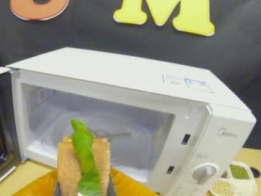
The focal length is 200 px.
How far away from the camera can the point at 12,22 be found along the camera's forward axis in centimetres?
62.6

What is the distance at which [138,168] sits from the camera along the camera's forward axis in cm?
39.1

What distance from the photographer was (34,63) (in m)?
0.34

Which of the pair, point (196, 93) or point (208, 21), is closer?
point (196, 93)

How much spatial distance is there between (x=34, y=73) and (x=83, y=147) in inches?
9.61

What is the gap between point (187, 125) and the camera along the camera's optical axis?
0.29 meters

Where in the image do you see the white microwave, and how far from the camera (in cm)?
(172, 114), 29.2 cm

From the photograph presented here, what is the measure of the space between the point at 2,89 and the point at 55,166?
0.23 meters

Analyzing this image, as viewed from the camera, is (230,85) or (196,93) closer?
(196,93)

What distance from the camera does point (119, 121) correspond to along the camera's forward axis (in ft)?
1.74

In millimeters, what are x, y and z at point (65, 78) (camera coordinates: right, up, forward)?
(-104, 37, 299)

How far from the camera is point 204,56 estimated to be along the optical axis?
644 mm

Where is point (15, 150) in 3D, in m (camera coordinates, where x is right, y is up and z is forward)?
(-0.239, -0.131, 0.348)

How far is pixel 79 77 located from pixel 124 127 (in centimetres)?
25.9

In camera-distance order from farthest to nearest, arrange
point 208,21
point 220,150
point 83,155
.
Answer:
point 208,21
point 220,150
point 83,155

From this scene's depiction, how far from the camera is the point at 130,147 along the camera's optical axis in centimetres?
45.5

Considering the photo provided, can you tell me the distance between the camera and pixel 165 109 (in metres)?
0.29

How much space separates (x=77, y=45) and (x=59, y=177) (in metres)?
0.63
